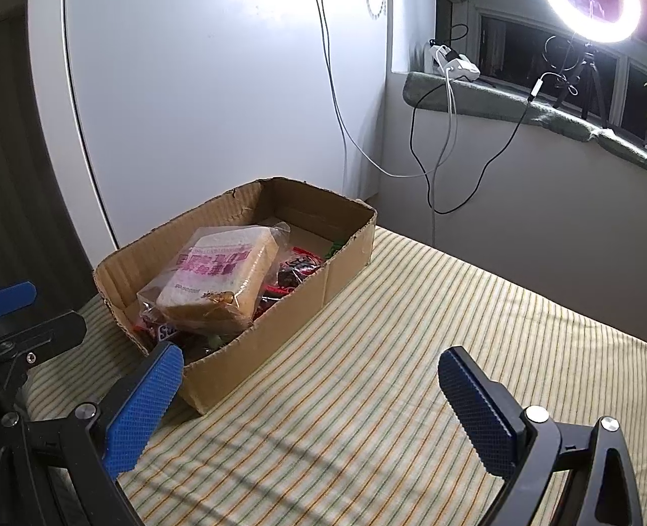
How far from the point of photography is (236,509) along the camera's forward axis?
148 mm

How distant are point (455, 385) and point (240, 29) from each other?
42.5 cm

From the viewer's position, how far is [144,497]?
0.460ft

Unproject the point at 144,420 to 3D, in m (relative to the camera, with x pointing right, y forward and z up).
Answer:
(-0.052, 0.071, -0.046)

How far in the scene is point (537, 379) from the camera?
8.76 inches

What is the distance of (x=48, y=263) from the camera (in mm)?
261

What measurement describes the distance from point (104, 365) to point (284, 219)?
28.6 cm

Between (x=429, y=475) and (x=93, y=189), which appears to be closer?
(x=429, y=475)

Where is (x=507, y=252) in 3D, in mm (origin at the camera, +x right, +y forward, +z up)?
(421, 620, 23)

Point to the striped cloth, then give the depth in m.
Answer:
[406,393], 0.225 m

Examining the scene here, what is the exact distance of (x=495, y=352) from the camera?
25.1 cm

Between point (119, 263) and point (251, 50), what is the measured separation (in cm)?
31.2

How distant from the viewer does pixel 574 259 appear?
0.513 m

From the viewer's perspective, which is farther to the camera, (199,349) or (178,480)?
(199,349)

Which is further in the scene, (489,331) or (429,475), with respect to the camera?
(489,331)

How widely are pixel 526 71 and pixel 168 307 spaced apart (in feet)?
5.117

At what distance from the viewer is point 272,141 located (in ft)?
1.448

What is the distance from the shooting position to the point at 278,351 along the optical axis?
10.11 inches
